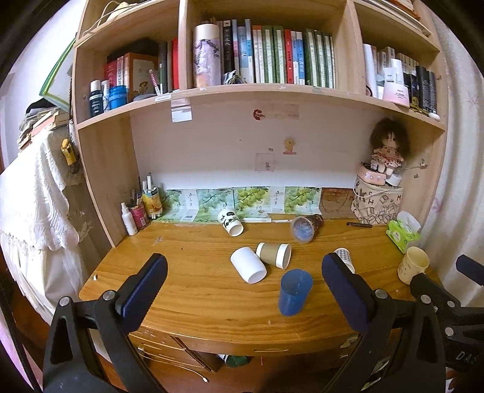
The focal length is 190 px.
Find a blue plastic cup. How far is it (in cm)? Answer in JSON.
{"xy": [295, 291], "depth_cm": 31.1}
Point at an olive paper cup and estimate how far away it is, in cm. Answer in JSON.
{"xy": [273, 254], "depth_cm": 46.1}
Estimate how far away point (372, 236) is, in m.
0.55
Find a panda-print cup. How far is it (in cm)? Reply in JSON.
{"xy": [230, 222], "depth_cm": 60.6}
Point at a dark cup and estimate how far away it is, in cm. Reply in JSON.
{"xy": [305, 228], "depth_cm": 56.7}
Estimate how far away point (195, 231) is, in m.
0.66
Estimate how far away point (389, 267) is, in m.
0.41
